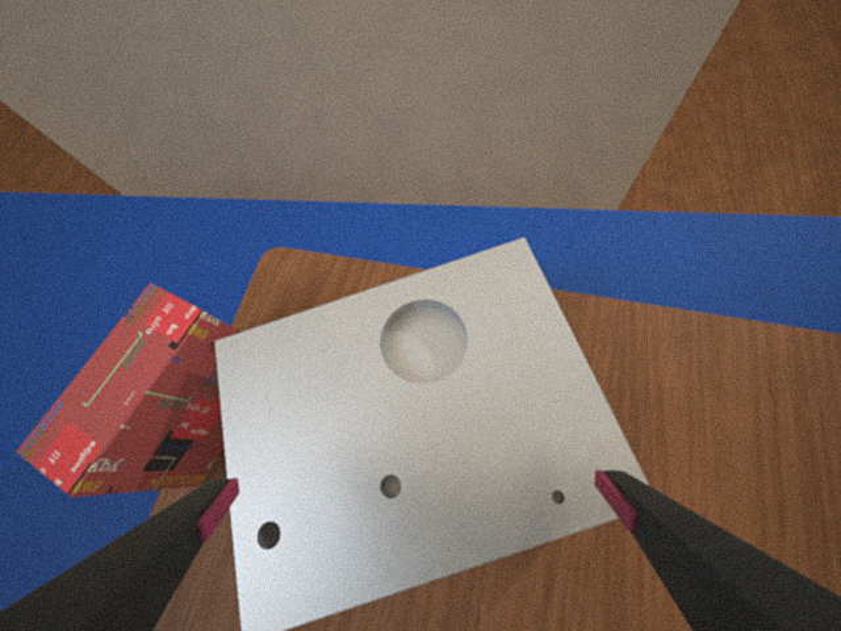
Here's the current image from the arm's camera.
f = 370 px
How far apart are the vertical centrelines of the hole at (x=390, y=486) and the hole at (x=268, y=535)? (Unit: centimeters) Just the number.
5.0
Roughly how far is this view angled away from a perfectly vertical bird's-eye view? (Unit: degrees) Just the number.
22
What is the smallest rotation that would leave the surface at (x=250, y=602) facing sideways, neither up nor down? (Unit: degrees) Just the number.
90
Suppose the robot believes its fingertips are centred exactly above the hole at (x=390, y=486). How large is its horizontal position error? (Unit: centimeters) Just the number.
1.5
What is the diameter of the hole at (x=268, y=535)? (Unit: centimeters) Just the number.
1.0
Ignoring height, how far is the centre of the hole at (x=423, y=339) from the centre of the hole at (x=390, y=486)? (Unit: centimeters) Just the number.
6.0
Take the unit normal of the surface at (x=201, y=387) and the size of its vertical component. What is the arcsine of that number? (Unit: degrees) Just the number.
0
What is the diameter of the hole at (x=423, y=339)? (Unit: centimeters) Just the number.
3.9
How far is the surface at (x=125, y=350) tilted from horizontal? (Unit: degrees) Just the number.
0
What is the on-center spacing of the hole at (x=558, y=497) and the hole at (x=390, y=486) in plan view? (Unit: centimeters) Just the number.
6.2
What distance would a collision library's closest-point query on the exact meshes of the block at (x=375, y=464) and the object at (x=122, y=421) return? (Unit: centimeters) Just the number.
1.0
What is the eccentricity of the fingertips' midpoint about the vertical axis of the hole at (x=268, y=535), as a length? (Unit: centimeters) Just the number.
6.5
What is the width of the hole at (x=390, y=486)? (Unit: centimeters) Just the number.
0.9
